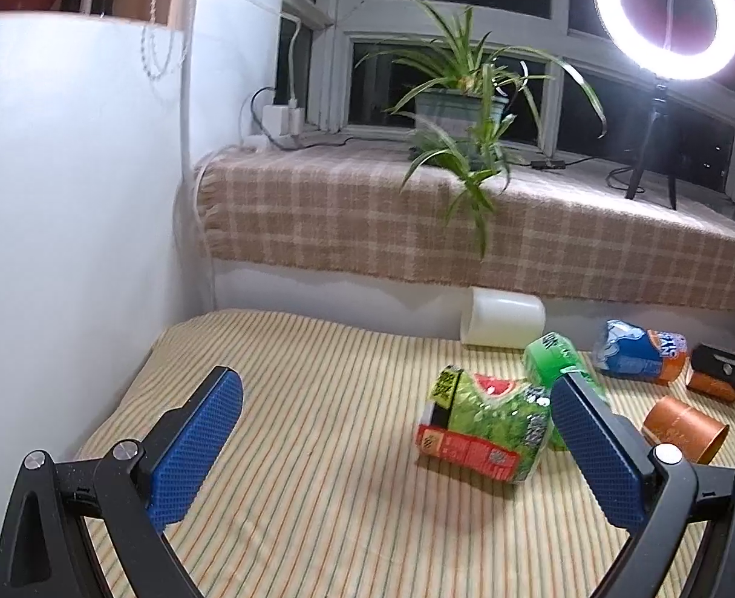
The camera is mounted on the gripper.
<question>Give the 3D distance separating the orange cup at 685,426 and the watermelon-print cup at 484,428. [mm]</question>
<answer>Approx. 213 mm.</answer>
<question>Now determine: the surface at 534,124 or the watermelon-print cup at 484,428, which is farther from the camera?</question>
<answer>The surface at 534,124.</answer>
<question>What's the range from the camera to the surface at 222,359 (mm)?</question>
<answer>Approx. 408 mm.</answer>
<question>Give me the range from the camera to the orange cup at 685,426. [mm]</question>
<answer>Approx. 240 mm.</answer>
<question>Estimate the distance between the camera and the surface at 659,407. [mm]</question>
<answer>Approx. 277 mm.</answer>
